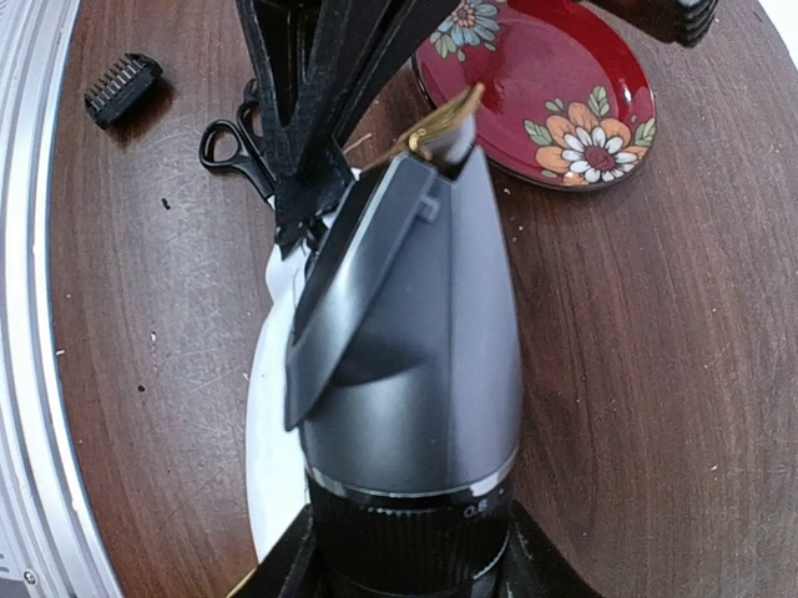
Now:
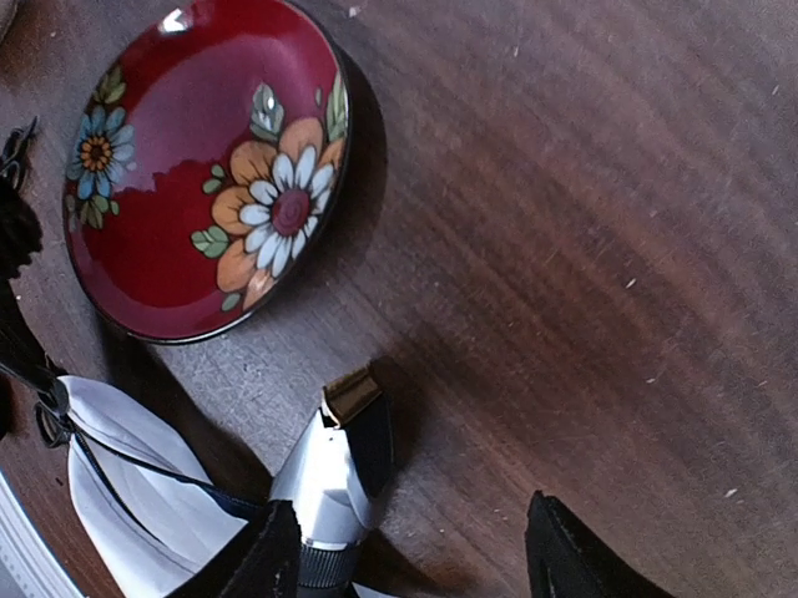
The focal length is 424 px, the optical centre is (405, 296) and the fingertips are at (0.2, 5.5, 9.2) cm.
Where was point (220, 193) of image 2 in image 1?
[556, 115]
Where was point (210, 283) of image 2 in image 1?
[530, 154]
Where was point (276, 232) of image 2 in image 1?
[586, 161]
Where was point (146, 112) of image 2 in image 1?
[516, 30]
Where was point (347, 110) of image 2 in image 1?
[653, 138]
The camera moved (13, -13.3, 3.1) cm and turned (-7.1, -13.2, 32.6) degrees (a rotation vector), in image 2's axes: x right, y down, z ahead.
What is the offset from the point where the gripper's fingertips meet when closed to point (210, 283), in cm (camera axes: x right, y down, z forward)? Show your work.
Same point in image 1: (530, 154)
Lens distortion: small
Without the rotation = (530, 154) rotated by (7.1, 13.2, -32.6) degrees = (521, 0)
Disparity in x = 521 − 210 = 311 px
Pixels from centre = 521 − 405 = 116 px
Depth = (focal length × move right − pixels from centre × move ahead) ÷ disparity = (424 × 13 − 116 × 3.1) ÷ 311 = (5512 − 359.6) ÷ 311 = 5152.4 ÷ 311 = 16.6 cm
Right of the camera ≈ -8.2 cm
Down from the camera ≈ -0.5 cm
From the fingertips = (right, down, depth) − fingertips = (-8.2, -0.5, 16.6) − (0.2, 5.5, 9.2) = (-8.4, -6.0, 7.4) cm
Between the fingers? no
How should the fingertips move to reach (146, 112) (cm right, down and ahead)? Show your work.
Same point in image 1: (516, 30)
Lens distortion: too large to triangulate
Estimated depth ≈ 16.5 cm
Right of the camera ≈ -12.5 cm
Down from the camera ≈ -8.9 cm
From the fingertips = (right, down, depth) − fingertips = (-12.5, -8.9, 16.5) − (0.2, 5.5, 9.2) = (-12.7, -14.4, 7.3) cm
Between the fingers? no
